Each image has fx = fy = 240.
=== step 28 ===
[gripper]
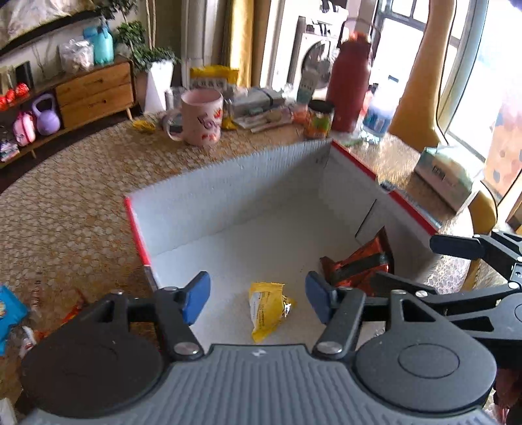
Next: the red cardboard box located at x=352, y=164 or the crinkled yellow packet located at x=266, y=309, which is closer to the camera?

The crinkled yellow packet

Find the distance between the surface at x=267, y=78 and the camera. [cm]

156.4 centimeters

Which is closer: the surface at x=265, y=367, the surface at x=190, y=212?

The surface at x=265, y=367

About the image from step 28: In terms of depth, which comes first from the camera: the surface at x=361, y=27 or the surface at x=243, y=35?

The surface at x=361, y=27

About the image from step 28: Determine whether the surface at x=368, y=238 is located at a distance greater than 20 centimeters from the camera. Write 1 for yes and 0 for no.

1

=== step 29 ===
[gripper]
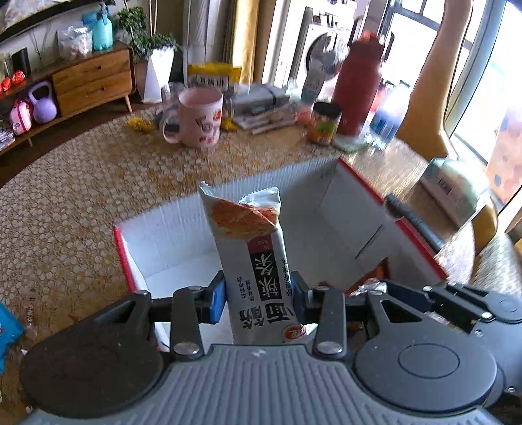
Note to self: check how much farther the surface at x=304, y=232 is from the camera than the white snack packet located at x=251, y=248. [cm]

21.9 centimeters

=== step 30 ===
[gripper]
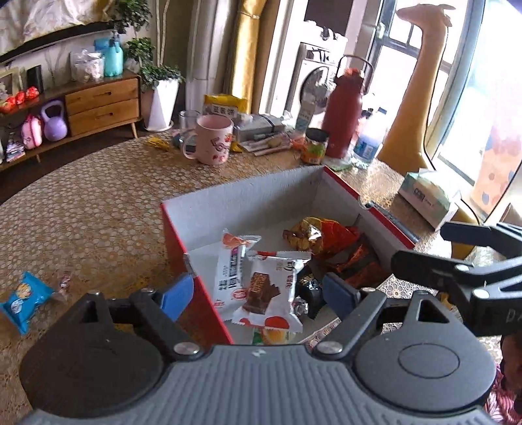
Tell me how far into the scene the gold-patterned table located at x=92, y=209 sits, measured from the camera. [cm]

39.0 centimeters

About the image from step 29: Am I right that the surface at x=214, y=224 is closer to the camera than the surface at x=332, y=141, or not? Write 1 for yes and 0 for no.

1

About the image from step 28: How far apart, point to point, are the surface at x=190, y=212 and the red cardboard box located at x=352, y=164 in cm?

21.7 centimeters

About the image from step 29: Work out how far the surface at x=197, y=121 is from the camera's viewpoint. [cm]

39.5 centimeters

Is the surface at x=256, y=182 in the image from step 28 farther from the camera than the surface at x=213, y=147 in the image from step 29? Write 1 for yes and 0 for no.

0

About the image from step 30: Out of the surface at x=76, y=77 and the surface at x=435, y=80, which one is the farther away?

The surface at x=76, y=77

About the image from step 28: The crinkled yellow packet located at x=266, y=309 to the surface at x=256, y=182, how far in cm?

15.3 centimeters

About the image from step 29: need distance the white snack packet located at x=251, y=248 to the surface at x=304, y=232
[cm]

22.9 centimeters

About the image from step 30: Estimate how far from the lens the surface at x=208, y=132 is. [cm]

49.2 centimeters

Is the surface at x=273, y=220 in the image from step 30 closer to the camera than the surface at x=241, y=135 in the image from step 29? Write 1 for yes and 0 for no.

1

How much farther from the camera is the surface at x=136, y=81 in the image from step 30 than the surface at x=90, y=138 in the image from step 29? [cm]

83.9 centimeters

